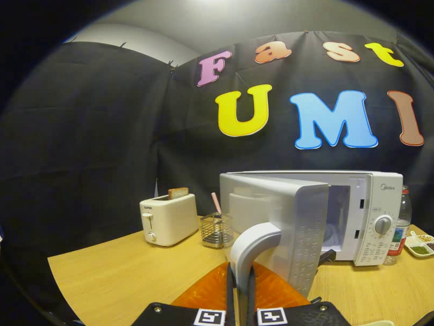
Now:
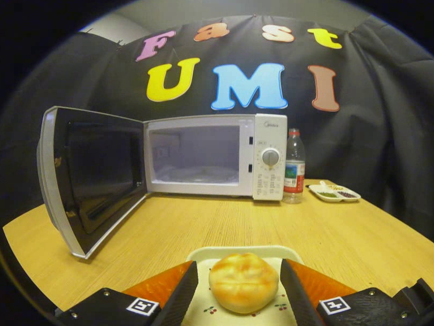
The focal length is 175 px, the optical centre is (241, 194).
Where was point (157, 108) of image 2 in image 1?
[232, 143]
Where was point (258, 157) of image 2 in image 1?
[371, 225]
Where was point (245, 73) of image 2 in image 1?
[326, 103]
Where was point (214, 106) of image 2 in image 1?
[298, 144]
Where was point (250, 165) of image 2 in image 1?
[357, 230]
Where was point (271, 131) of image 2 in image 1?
[387, 195]
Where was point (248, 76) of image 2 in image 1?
[330, 107]
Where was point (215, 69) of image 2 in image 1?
[292, 99]
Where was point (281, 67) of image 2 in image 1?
[362, 95]
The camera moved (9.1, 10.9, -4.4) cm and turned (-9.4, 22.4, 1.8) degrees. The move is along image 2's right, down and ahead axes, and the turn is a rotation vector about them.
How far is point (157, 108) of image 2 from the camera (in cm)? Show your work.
Same point in image 1: (232, 143)
Lens distortion: too large to triangulate
Depth by eye ≈ 70.0 cm
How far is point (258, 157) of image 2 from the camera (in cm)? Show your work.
Same point in image 1: (371, 225)
Lens distortion: too large to triangulate
Depth by eye ≈ 39.3 cm
